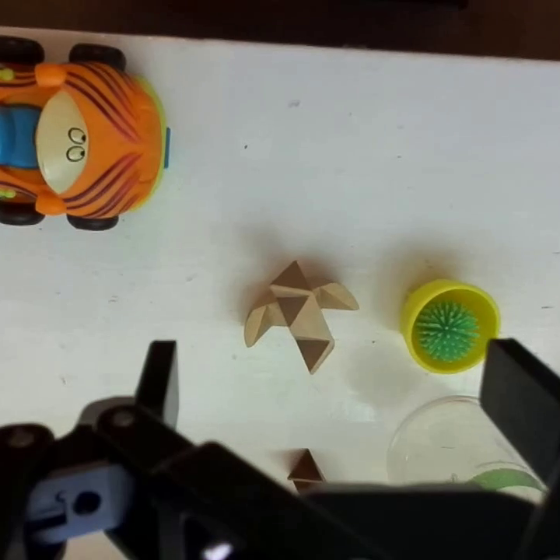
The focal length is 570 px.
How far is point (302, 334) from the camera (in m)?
0.328
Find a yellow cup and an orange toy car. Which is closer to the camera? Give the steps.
Yellow cup: at (414, 326), depth ≈ 34.9 cm
Orange toy car: at (106, 133), depth ≈ 27.3 cm
Depths: 27.3 < 34.9
Closer: orange toy car
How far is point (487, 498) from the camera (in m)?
0.095
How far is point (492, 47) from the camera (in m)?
1.063
